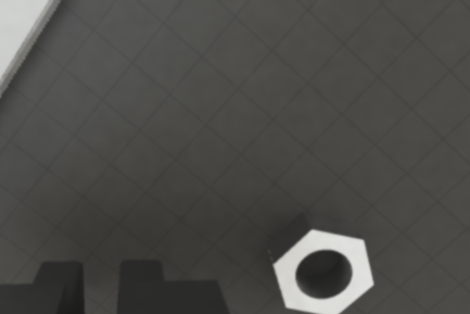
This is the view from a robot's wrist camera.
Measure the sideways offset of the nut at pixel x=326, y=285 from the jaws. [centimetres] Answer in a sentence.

In the left-right direction, the nut at pixel x=326, y=285 is displaced from the claw by 6.7 centimetres to the right.

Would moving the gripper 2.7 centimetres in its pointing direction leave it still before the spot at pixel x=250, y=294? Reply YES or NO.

NO

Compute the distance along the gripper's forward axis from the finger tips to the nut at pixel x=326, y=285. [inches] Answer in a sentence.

Along the tool axis, the nut at pixel x=326, y=285 sits beyond the tool tip by 0.3 inches.

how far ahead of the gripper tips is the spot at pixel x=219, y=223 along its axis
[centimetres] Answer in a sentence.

The forward distance from the fingertips along the gripper's pointing direction to the spot at pixel x=219, y=223 is 1.5 centimetres.

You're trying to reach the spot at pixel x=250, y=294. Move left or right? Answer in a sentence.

To reach the spot at pixel x=250, y=294, the hand has to go right.

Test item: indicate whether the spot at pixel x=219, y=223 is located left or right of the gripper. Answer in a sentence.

Aligning the TCP with the spot at pixel x=219, y=223 requires a shift to the right.

